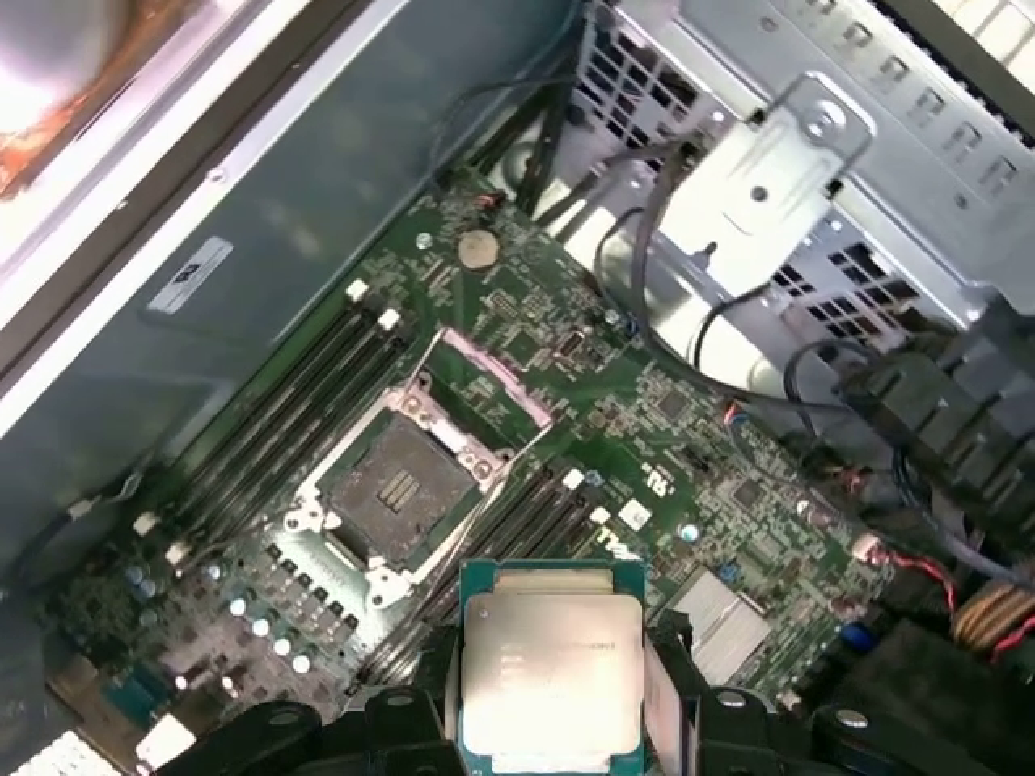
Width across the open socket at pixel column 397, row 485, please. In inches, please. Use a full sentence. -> The estimated width of the open socket at pixel column 397, row 485 is 3 in.
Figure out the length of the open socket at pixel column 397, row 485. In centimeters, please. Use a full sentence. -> Based on the photo, the length of the open socket at pixel column 397, row 485 is estimated at 12 cm.
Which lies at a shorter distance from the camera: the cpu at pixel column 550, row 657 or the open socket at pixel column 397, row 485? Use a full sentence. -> The nearer to the camera, of the cpu at pixel column 550, row 657 and the open socket at pixel column 397, row 485, is the cpu.
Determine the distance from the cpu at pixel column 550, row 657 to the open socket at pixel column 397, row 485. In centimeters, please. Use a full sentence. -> A string stretched from the cpu at pixel column 550, row 657 to the open socket at pixel column 397, row 485 would measure 18 cm.
